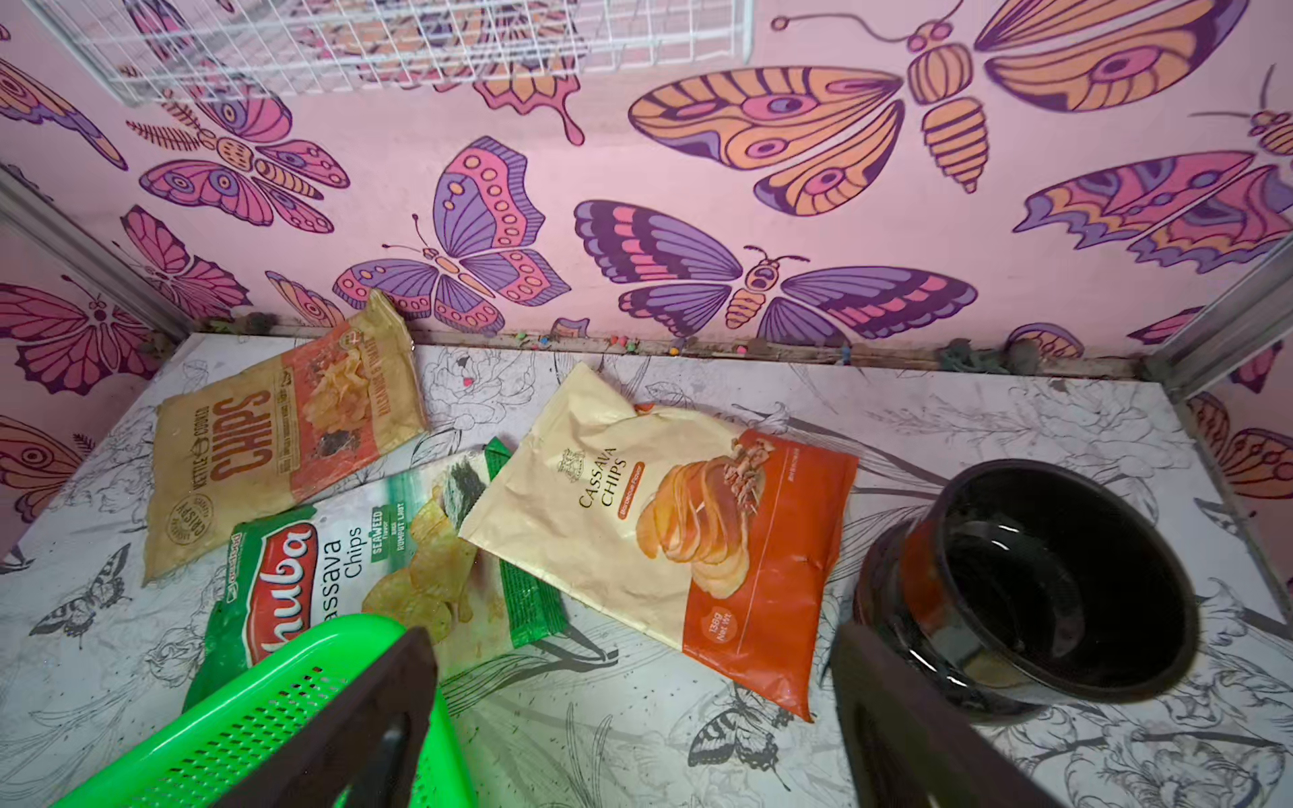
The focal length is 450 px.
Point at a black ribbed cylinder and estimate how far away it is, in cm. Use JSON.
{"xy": [1028, 587], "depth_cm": 23.2}
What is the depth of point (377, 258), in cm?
50.4
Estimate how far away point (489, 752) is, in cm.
33.0
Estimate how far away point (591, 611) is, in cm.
37.2
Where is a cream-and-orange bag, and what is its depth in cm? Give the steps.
Pixel: (665, 532)
Opposite edges: (531, 431), (823, 585)
Span in the image = sqrt((823 - 531)^2 + (585 - 431)^2) = 330 px
Real span ≈ 28.1 cm
Depth = focal length * real span / span in the image = 450 * 28.1 / 330 = 38.3 cm
